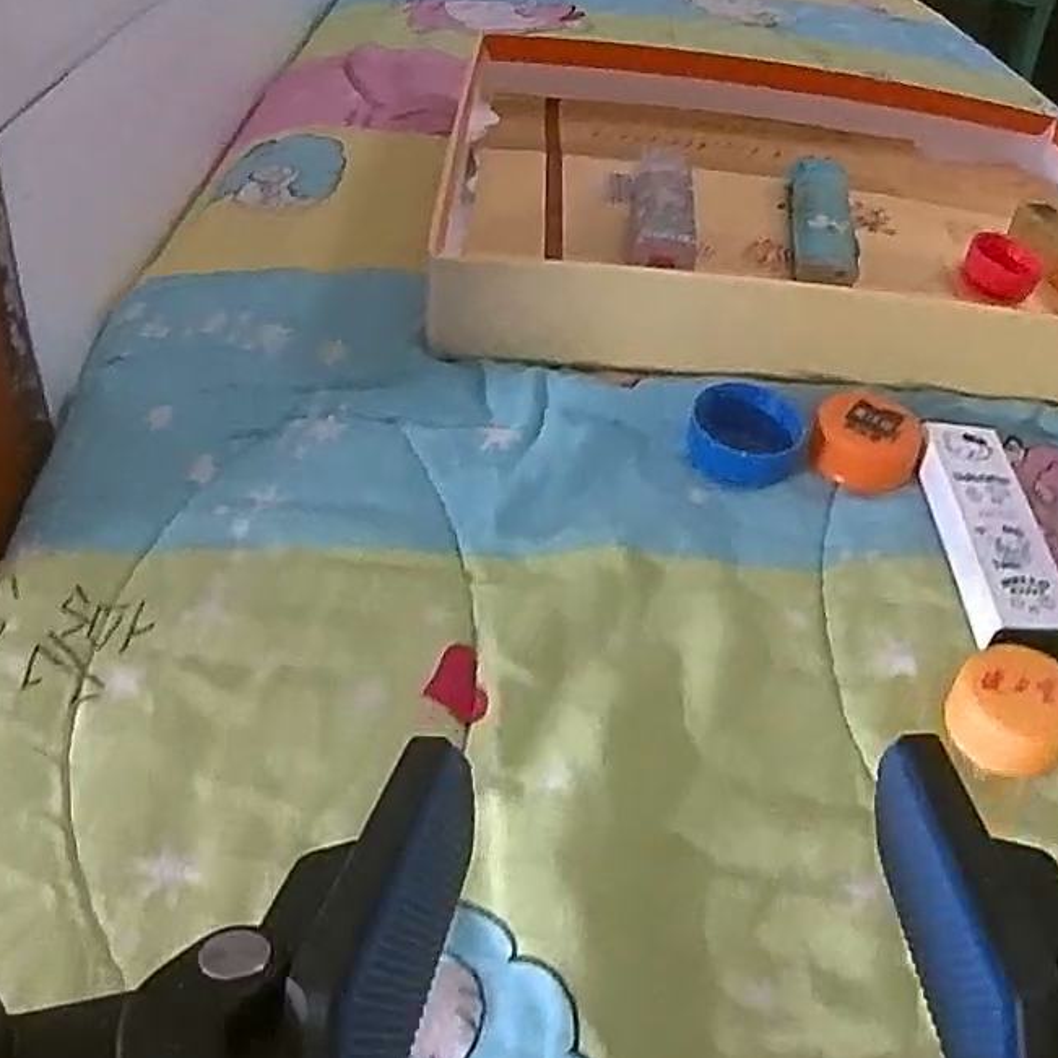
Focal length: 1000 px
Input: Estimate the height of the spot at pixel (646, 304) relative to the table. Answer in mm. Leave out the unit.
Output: 24
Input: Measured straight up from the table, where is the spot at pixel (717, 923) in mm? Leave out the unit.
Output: 0
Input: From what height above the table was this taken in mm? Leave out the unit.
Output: 161
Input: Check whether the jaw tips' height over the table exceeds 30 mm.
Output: yes
